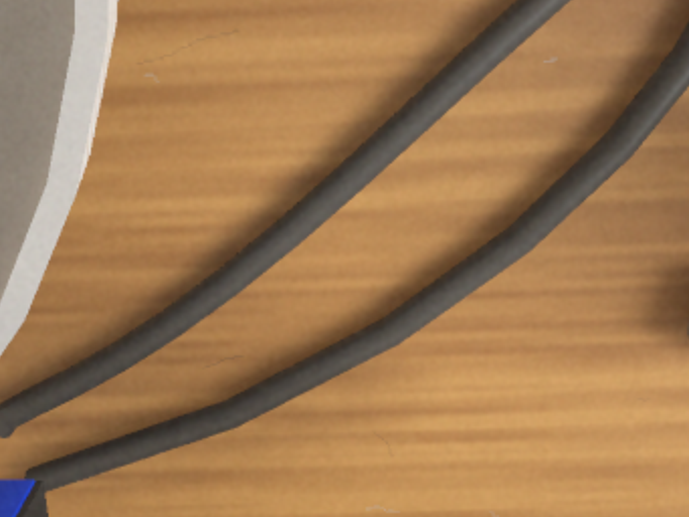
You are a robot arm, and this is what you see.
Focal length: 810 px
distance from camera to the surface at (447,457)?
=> 17.4cm
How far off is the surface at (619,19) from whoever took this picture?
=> 14.4cm
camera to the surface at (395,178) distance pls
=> 15.2cm
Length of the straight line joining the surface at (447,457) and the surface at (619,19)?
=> 9.2cm
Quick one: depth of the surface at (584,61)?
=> 14.6cm
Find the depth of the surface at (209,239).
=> 15.5cm
